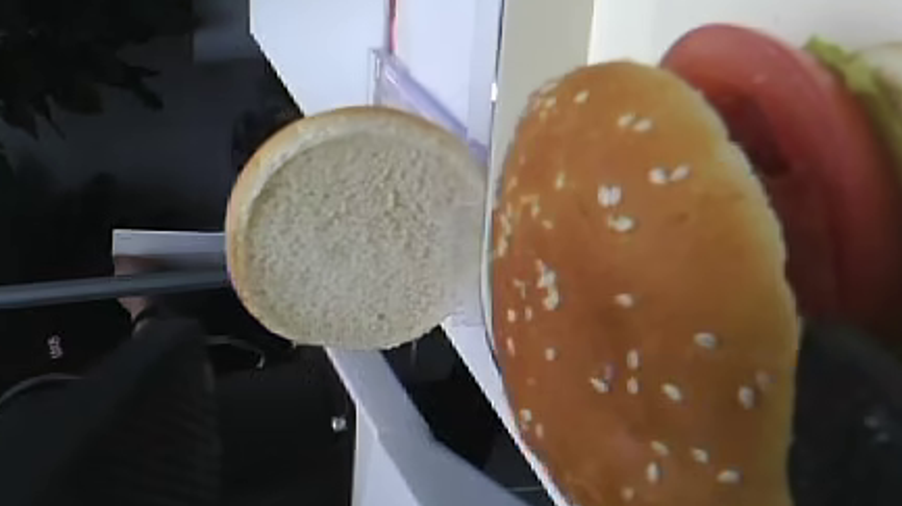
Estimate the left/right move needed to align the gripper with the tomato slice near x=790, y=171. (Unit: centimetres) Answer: From here, 4.5 centimetres to the right.
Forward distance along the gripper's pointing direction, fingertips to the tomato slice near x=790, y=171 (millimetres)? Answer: 44 millimetres forward.
